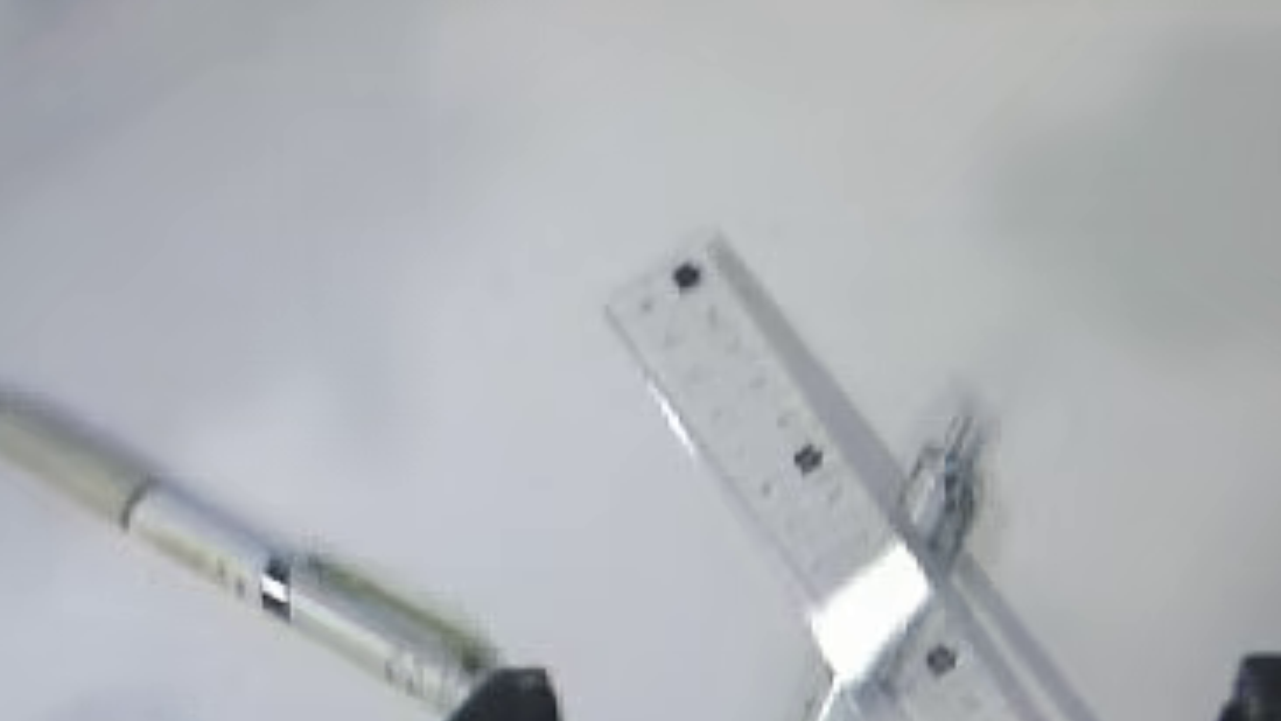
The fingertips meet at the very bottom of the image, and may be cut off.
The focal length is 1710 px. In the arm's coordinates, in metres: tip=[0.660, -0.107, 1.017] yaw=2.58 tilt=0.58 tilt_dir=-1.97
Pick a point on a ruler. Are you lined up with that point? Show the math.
Ruler: at (890, 610)
Spot straight below the gripper: (975, 641)
Offset right in the picture: about -0.017 m
Offset up in the picture: about 0.007 m
Picture right, in the arm's axes = (cos(yaw), sin(yaw)) = (cos(2.58), sin(2.58)) = (-0.846, 0.533)
Picture up, in the arm's axes = (-sin(yaw), cos(yaw)) = (-0.533, -0.846)
Move = offset right * picture right + offset up * picture up = -0.017 * (-0.846, 0.533) + 0.007 * (-0.533, -0.846) = (0.011, -0.015) m
New position = tip + move = (0.660, -0.107) + (0.011, -0.015) = (0.671, -0.122) m
Distance to move = sqrt(0.011^2 + (-0.015)^2) = 0.019 m
Lined up (within 0.02 m)? 0.019 < 0.02, so yes
